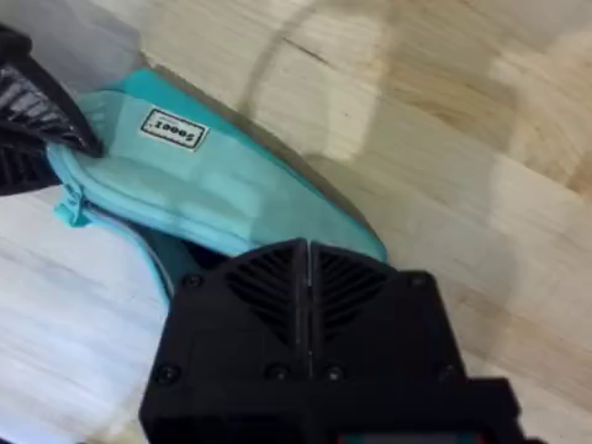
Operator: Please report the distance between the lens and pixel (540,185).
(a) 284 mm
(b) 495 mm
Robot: a
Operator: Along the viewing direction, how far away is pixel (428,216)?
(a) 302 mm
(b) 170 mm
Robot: a
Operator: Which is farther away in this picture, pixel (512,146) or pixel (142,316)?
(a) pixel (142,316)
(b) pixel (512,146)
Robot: a
